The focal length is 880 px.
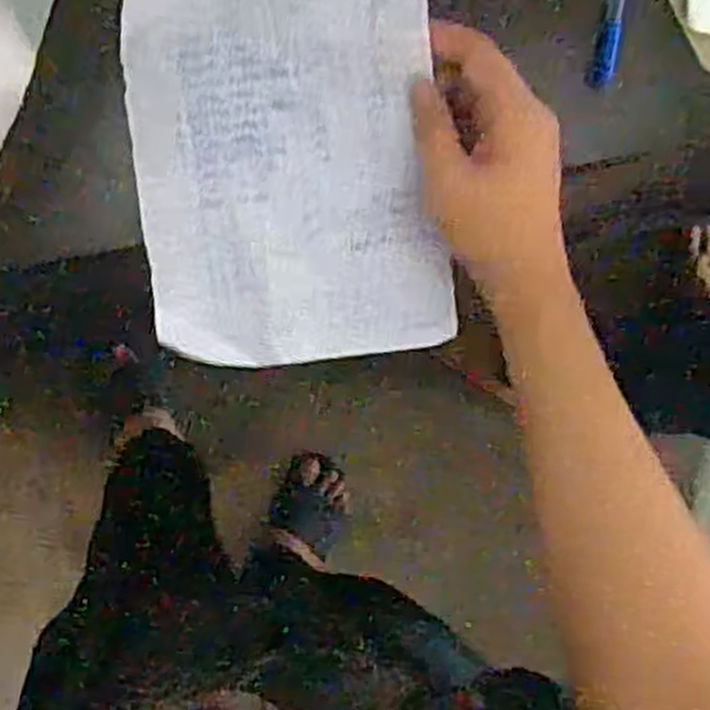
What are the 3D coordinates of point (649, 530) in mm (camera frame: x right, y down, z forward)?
(133, 80, 398)

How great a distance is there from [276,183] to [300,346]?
8.8cm

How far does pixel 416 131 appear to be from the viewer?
0.46 m

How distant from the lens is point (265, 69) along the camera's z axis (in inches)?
18.56

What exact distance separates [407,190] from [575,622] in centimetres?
23.2

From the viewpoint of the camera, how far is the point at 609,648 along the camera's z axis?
14.93 inches

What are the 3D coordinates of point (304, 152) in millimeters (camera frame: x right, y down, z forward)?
(-27, -108, 474)

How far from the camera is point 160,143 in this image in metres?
0.48

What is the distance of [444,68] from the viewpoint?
455 millimetres

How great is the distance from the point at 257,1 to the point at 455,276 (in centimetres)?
18.0

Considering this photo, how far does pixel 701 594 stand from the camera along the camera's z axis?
14.88 inches

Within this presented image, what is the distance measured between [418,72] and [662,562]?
0.27 m

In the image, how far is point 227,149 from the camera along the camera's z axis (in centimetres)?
47.9

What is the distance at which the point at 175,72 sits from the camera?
47.7cm

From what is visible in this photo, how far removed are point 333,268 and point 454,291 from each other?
0.07m

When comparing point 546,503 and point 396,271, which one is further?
point 396,271

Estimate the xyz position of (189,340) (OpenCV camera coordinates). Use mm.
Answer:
(-90, -8, 481)

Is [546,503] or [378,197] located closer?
[546,503]

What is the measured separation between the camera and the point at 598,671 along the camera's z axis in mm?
375

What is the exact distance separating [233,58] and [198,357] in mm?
160
